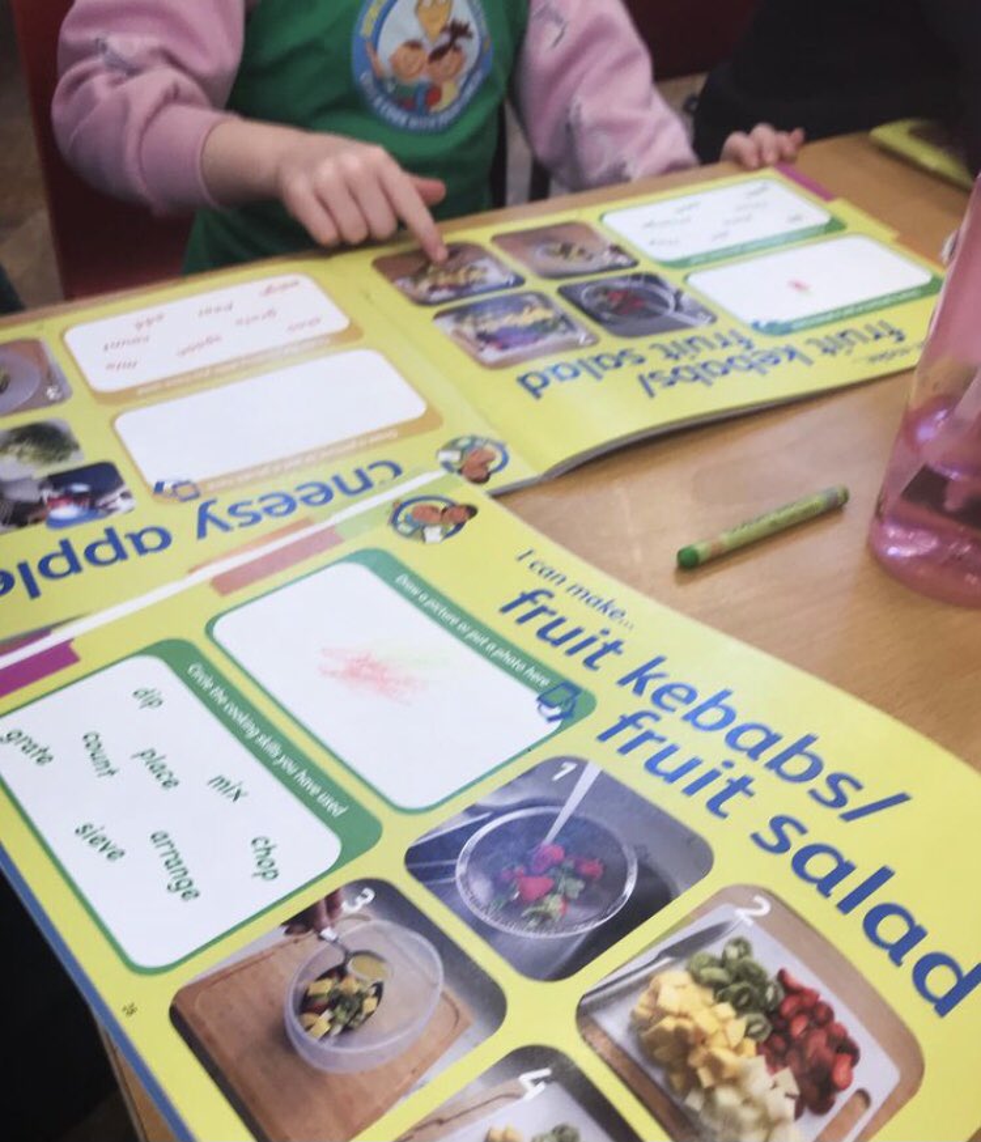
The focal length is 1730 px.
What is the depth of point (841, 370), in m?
0.897
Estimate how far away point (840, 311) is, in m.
0.952
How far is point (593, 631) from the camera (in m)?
0.712
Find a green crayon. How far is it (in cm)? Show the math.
Position in the image: (763, 526)
Edges: (678, 561), (846, 491)
Size in pixels = sqrt((846 - 678)^2 + (561 - 491)^2) = 182 px
Actual size ≈ 8.2 cm
Distance from the camera = focal length * actual size / size in pixels = 1730 * 8.2 / 182 = 77.9 cm
